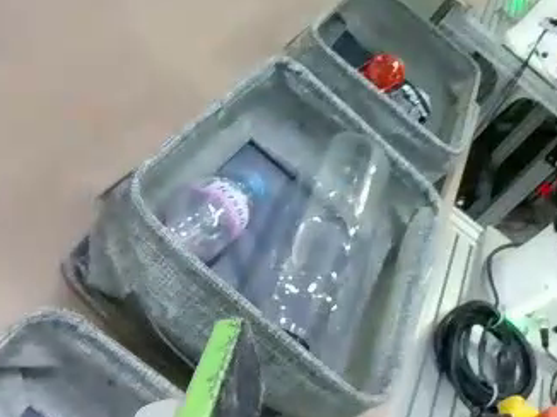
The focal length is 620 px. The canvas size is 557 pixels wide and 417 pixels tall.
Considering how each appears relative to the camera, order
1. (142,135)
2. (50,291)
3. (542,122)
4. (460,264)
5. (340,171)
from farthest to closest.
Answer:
1. (542,122)
2. (460,264)
3. (340,171)
4. (142,135)
5. (50,291)

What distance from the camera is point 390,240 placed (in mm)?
586

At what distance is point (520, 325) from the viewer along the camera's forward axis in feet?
2.81

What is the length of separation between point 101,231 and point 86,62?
0.779ft

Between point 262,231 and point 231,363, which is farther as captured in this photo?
point 262,231

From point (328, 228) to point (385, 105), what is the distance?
5.54 inches

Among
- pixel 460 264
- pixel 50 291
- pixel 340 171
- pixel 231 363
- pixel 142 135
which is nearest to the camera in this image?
pixel 231 363

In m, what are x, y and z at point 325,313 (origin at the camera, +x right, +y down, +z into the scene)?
(0.040, 0.092, 0.536)

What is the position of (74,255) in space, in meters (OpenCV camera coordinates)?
(-0.150, 0.036, 0.439)

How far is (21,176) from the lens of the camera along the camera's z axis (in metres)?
0.46

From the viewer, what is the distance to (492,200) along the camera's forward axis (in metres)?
2.10

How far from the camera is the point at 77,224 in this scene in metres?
0.46

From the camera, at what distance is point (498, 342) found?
2.739ft

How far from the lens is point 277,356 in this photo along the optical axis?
14.86 inches

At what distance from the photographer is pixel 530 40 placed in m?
1.73

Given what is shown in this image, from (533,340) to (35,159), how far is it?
0.73 meters

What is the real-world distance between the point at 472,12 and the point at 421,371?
4.013ft

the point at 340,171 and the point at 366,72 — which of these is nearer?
the point at 340,171

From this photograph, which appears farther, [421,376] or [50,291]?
[421,376]

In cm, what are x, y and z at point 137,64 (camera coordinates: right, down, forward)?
(-14.4, -14.5, 60.7)

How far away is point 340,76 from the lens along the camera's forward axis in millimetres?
623

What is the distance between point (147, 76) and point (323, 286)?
271 mm

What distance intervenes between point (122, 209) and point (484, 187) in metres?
1.92
